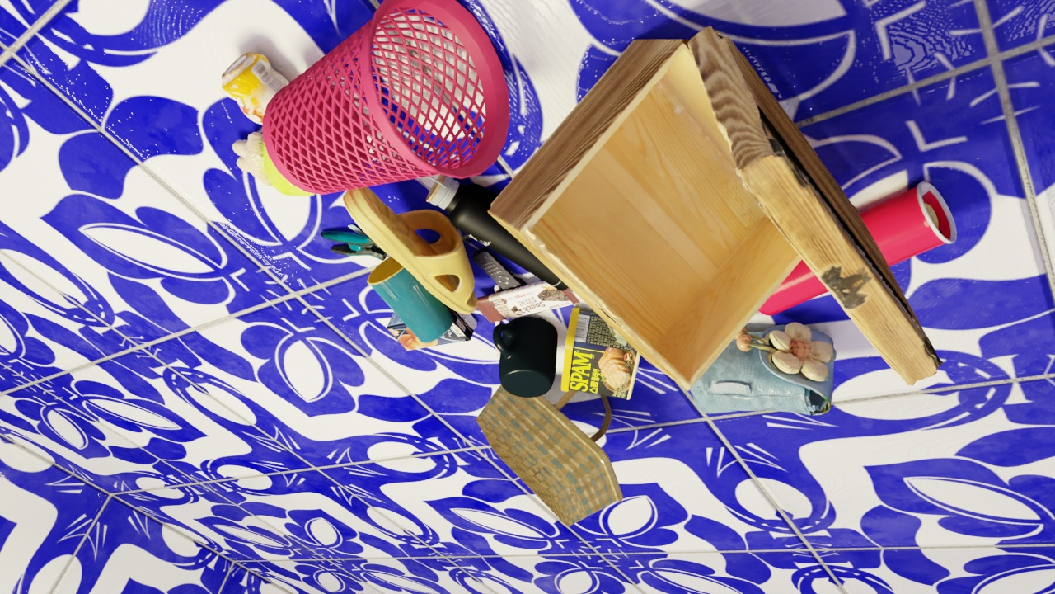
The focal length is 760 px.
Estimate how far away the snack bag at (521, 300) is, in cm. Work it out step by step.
Edges: (478, 310), (571, 290)
Real span across the line of sight ~ 13.5 cm
Span in pixels = sqrt((571 - 478)**2 + (310 - 290)**2) = 95 px
Depth = focal length * real span / span in pixels = 760 * 13.5 / 95 = 108.0 cm
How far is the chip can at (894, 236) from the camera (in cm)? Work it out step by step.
Edges: (759, 309), (955, 230)
Real span across the line of sight ~ 23.8 cm
Span in pixels = sqrt((955 - 759)**2 + (309 - 230)**2) = 211 px
Depth = focal length * real span / span in pixels = 760 * 23.8 / 211 = 85.7 cm
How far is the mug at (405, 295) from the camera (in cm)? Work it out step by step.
Edges: (377, 265), (443, 334)
Real span across the line of sight ~ 13.5 cm
Span in pixels = sqrt((443 - 377)**2 + (334 - 265)**2) = 95 px
Depth = focal length * real span / span in pixels = 760 * 13.5 / 95 = 108.0 cm
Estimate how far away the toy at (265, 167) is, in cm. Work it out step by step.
Edges: (250, 133), (304, 197)
Real span across the line of sight ~ 10.8 cm
Span in pixels = sqrt((304 - 250)**2 + (197 - 133)**2) = 84 px
Depth = focal length * real span / span in pixels = 760 * 10.8 / 84 = 97.7 cm
